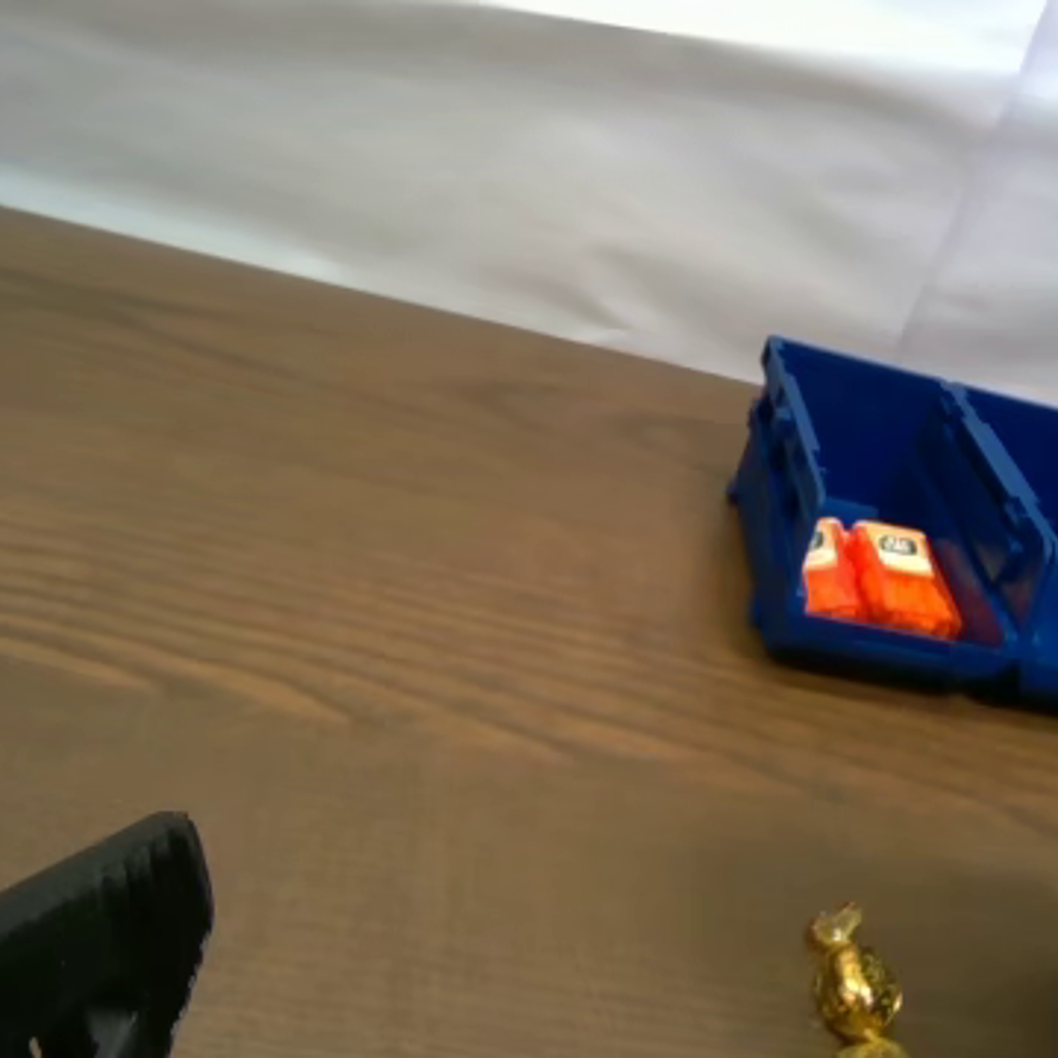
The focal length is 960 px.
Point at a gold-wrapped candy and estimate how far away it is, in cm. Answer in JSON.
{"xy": [853, 985], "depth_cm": 26.7}
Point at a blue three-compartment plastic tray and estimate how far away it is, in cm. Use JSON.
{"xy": [1030, 501], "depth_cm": 39.0}
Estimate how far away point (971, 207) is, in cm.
56.0
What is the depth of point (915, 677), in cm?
40.1
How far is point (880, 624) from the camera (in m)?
0.396
